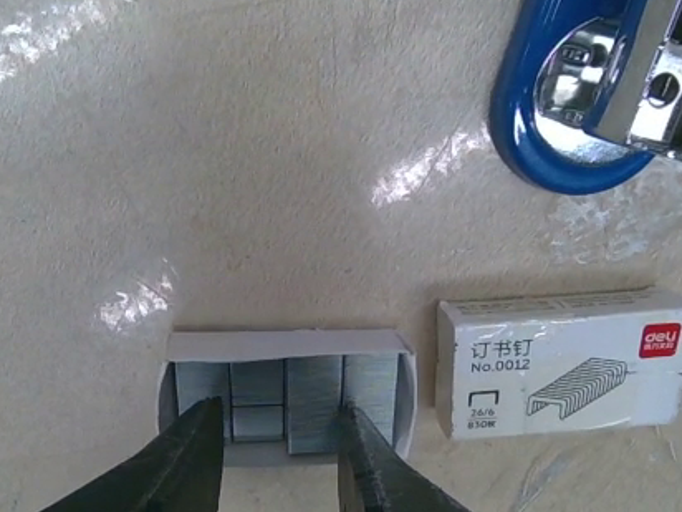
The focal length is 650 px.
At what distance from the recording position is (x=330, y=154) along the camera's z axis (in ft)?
0.459

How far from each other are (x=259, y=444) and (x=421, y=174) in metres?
0.073

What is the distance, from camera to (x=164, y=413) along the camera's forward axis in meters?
0.144

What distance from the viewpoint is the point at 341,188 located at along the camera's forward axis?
0.142 metres

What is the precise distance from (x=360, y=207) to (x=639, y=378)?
2.91 inches

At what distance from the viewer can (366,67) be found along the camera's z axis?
0.441 ft

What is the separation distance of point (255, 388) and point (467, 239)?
59 mm

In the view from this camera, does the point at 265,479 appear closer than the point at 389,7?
No

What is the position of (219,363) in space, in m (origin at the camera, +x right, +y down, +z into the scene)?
(-0.027, 0.024, 0.143)

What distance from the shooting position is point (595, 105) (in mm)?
123

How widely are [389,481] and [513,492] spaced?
9.7 centimetres

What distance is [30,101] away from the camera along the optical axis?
0.430ft

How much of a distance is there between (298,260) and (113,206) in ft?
0.139

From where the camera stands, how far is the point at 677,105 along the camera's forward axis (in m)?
0.111

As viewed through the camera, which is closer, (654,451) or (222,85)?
(222,85)

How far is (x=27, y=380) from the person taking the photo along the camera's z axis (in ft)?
0.499

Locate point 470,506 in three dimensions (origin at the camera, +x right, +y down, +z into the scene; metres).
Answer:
(0.036, 0.070, 0.176)

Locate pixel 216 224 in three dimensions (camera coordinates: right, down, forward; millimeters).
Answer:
(-28, -7, 143)

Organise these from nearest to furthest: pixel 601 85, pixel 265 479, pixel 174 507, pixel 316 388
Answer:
pixel 174 507 → pixel 601 85 → pixel 316 388 → pixel 265 479

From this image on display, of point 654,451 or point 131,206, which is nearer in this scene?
point 131,206

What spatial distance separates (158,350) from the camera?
152 mm

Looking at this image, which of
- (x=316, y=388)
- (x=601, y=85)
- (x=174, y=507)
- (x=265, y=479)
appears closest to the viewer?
(x=174, y=507)

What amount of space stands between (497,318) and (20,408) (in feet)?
0.384
